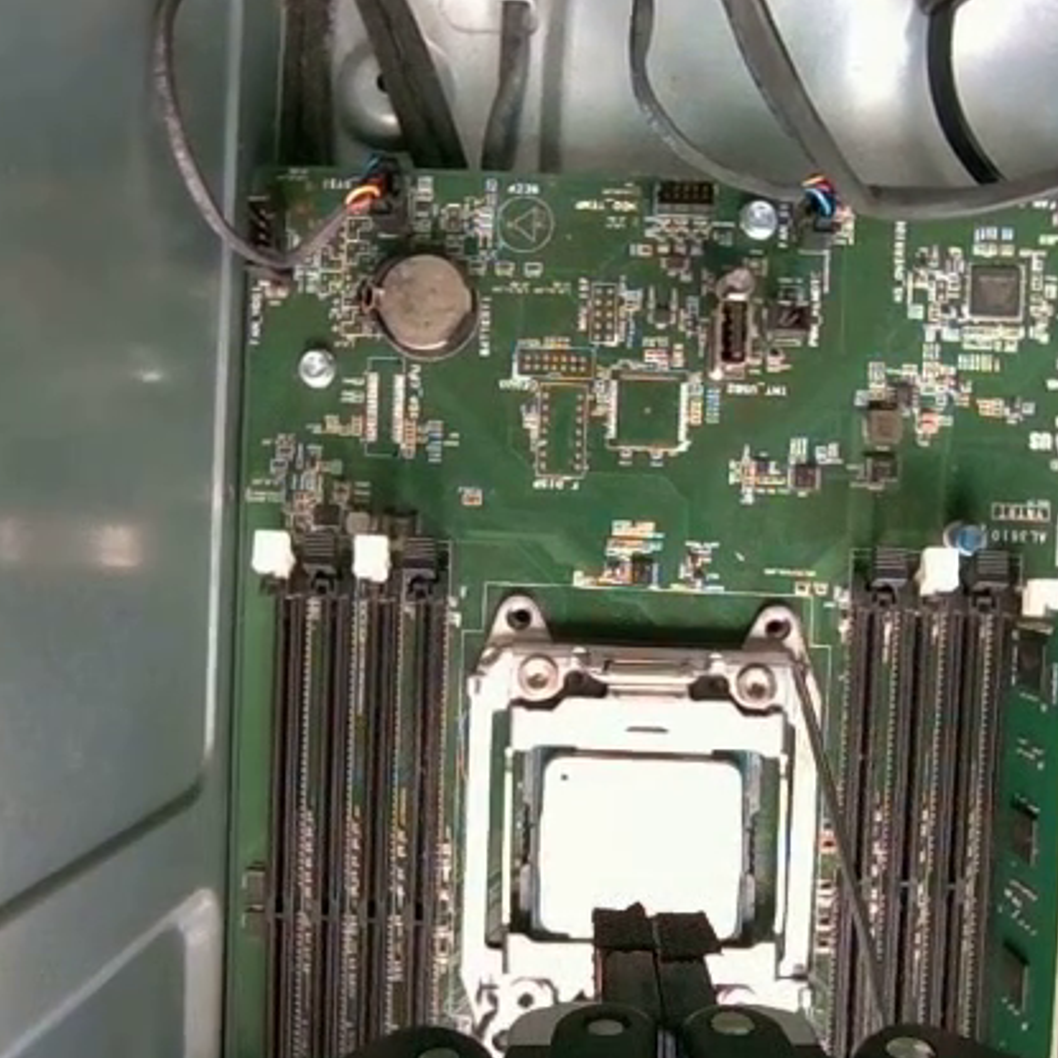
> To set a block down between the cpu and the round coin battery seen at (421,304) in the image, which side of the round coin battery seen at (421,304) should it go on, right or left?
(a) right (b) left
a
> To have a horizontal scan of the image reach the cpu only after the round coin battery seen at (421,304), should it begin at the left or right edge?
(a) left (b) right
a
